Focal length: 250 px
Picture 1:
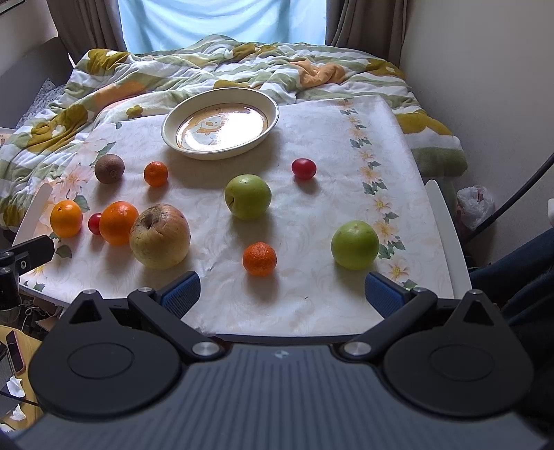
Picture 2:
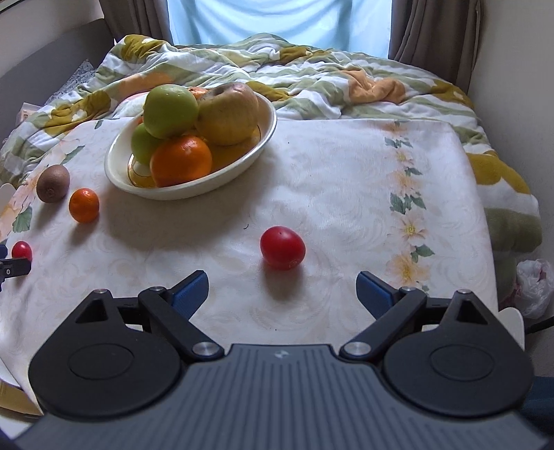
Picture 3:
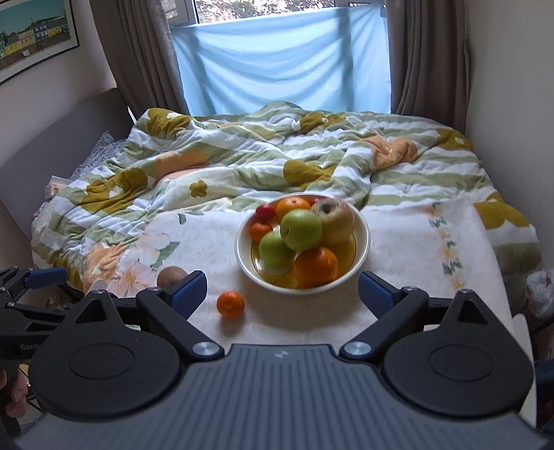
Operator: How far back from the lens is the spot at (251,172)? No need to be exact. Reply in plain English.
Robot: Maybe 86 centimetres.
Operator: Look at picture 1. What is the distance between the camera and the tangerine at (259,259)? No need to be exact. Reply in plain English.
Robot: About 26 centimetres from the camera.
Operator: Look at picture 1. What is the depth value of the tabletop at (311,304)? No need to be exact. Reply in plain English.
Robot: I'd estimate 25 centimetres.
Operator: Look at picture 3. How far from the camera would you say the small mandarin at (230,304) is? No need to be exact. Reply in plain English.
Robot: Around 31 centimetres.
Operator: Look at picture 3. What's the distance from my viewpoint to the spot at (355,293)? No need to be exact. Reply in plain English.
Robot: Depth: 32 centimetres.
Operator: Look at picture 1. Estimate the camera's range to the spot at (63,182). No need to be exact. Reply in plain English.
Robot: That's 36 centimetres.
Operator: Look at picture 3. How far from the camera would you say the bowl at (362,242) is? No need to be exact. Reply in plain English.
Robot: The bowl at (362,242) sits about 36 centimetres away.
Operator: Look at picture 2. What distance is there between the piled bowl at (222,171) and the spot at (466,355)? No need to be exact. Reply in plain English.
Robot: About 20 centimetres.
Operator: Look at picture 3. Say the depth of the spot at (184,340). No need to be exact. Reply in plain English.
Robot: 6 centimetres.
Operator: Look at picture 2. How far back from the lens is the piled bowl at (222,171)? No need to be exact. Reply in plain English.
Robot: I'd estimate 20 centimetres.
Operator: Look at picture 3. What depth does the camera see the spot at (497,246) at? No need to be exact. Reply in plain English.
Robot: Close to 44 centimetres.
